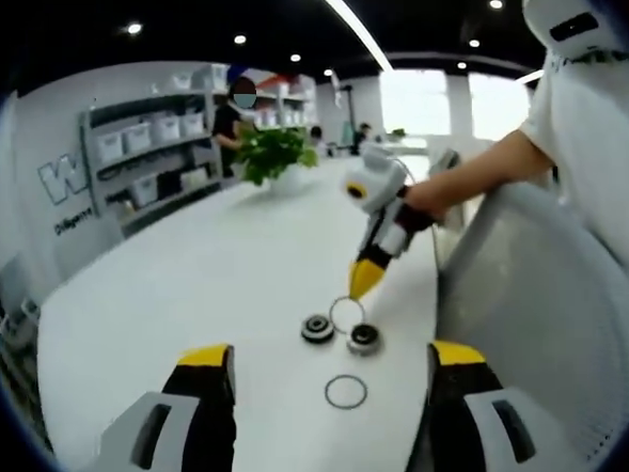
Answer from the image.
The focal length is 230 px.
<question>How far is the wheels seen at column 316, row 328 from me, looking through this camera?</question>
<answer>26.7 centimetres</answer>
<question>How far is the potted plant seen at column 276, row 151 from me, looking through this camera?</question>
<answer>82.8 centimetres</answer>
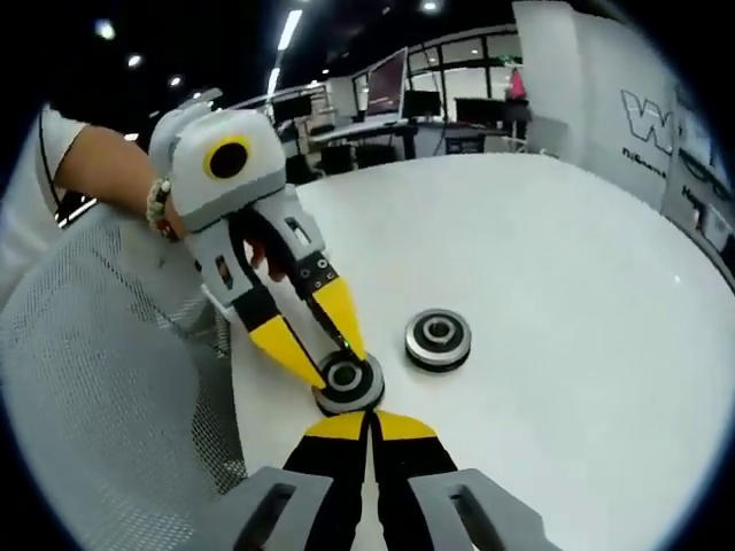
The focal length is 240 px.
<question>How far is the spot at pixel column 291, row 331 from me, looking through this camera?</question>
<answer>12.8 centimetres</answer>
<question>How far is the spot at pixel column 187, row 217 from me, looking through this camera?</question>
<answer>10.7 centimetres</answer>
